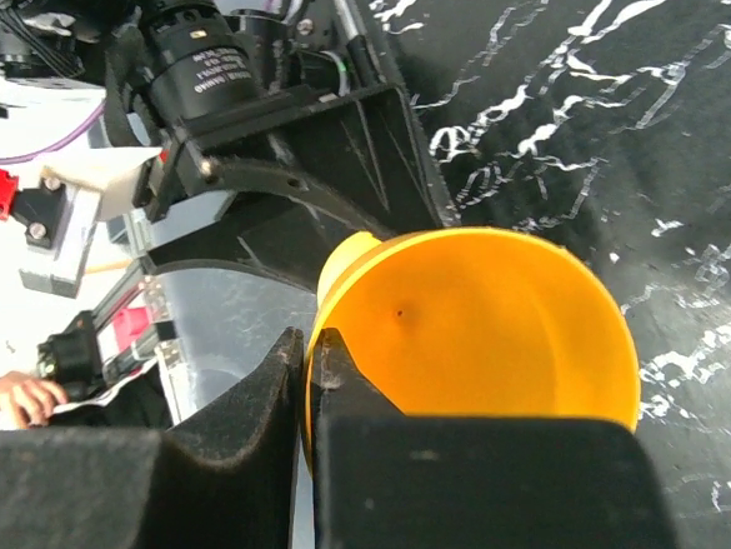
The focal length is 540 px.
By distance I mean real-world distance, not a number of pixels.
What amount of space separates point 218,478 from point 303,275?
0.273 metres

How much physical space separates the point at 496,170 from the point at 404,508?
0.399 meters

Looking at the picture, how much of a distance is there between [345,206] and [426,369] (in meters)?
0.074

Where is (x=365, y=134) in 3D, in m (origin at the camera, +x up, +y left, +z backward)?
(0.059, 0.000, -0.229)

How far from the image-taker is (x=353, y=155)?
228 millimetres

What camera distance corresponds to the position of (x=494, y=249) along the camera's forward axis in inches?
6.17

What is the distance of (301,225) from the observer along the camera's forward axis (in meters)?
0.324

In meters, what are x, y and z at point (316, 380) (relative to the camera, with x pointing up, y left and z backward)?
(-0.020, 0.009, -0.101)

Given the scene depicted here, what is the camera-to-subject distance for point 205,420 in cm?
8.1

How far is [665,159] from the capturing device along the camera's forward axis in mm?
329

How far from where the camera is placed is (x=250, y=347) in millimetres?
666

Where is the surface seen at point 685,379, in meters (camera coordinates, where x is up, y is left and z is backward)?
(-0.063, -0.191, -0.332)

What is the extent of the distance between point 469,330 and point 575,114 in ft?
0.801

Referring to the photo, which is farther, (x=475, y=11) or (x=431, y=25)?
(x=431, y=25)

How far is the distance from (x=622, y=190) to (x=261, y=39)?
0.279 meters

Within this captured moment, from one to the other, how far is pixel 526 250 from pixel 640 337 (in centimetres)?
24.0

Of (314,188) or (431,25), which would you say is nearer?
(314,188)

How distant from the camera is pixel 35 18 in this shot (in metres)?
0.198

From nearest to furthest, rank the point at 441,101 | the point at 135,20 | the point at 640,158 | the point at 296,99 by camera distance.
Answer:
the point at 296,99 → the point at 135,20 → the point at 640,158 → the point at 441,101

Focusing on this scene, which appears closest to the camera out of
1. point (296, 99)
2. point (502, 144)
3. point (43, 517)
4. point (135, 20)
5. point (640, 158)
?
point (43, 517)

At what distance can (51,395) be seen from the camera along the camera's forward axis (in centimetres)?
89.1

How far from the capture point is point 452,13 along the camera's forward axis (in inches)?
16.65

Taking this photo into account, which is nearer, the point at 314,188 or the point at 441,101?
the point at 314,188
